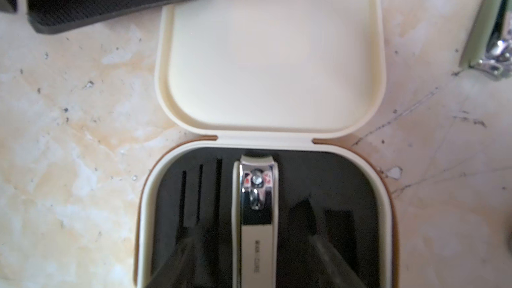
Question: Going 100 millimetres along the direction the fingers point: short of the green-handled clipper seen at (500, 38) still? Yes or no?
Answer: no

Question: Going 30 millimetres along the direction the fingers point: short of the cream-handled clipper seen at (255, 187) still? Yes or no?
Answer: no

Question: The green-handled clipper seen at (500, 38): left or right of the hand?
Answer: right

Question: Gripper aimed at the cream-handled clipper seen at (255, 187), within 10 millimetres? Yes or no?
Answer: no

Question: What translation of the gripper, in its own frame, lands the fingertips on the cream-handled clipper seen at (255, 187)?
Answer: right 3 millimetres, up 25 millimetres, forward 14 millimetres

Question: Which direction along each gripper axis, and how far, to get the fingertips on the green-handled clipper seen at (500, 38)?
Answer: right 115 millimetres, up 78 millimetres, forward 47 millimetres

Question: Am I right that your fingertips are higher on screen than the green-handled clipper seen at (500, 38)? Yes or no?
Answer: no

